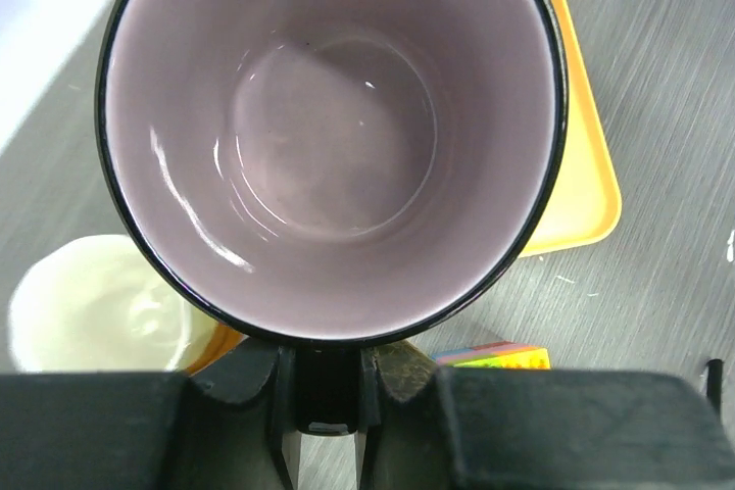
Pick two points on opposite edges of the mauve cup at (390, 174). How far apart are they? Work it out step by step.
Real size ≈ 9.2 cm
Edge pixels: (105, 174), (555, 174)
Apparent size = 555 − 105 = 450 px
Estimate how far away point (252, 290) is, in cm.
10.6
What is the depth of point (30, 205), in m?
0.329
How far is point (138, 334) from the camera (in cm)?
22.5
